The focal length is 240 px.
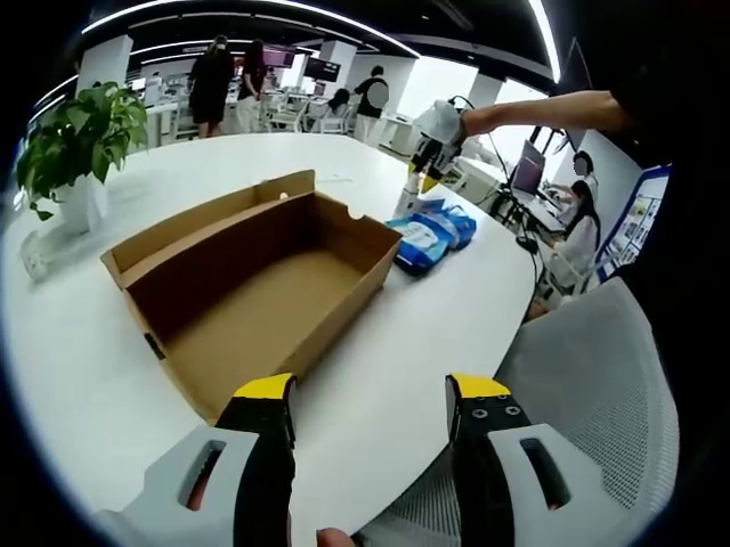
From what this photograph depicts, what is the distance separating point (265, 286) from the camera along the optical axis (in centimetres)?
29.1

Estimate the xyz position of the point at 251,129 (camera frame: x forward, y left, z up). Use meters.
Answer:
(2.233, 1.461, 1.704)

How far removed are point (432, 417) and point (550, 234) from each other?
2.735ft

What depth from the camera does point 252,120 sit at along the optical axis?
214.5cm

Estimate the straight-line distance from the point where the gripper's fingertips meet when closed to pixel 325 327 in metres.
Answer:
0.099

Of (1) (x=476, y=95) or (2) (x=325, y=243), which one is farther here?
(1) (x=476, y=95)

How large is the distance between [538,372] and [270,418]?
12.77 inches

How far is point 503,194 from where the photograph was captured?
0.878 meters

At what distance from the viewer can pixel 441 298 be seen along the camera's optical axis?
381mm

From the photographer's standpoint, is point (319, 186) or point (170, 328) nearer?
point (170, 328)

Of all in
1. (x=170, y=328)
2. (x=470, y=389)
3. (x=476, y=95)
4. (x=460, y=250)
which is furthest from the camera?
(x=476, y=95)

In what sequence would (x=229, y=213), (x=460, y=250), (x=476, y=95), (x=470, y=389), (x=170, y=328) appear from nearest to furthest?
(x=470, y=389) → (x=170, y=328) → (x=229, y=213) → (x=460, y=250) → (x=476, y=95)

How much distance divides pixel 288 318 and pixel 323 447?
151 mm

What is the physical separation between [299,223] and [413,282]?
0.665 feet

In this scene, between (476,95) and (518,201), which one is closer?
(518,201)

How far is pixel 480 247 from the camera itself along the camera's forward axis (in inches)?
22.81

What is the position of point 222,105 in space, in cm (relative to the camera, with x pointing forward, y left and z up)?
(174.7, 163.5, 180.6)

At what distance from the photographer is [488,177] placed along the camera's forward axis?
199.1 centimetres

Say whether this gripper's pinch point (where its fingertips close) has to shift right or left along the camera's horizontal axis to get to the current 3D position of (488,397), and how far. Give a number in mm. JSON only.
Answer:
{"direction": "right", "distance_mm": 49}

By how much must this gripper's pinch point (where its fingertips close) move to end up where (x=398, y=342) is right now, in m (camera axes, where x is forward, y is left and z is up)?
(0.168, -0.034, -0.038)

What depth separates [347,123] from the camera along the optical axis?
319.2 cm

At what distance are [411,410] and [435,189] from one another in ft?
2.570

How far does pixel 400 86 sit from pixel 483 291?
6205 mm

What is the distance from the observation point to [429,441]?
0.202 meters

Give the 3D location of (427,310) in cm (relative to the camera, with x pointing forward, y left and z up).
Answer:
(35.0, -7.9, -5.7)

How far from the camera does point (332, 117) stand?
9.175 ft

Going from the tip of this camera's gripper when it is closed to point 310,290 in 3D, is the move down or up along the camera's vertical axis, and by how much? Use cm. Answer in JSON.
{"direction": "up", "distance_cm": 2.7}
